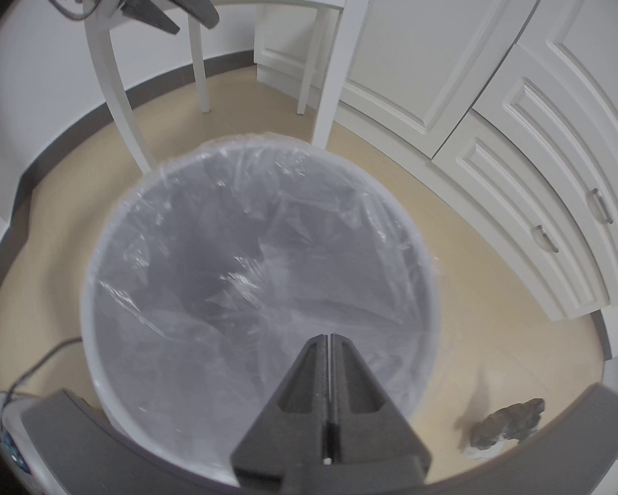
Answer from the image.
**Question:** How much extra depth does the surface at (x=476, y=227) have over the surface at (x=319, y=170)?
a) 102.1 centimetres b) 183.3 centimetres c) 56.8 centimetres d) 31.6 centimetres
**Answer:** d

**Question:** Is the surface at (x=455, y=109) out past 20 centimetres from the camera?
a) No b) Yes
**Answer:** b

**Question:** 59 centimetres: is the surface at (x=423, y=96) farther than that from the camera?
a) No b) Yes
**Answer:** a

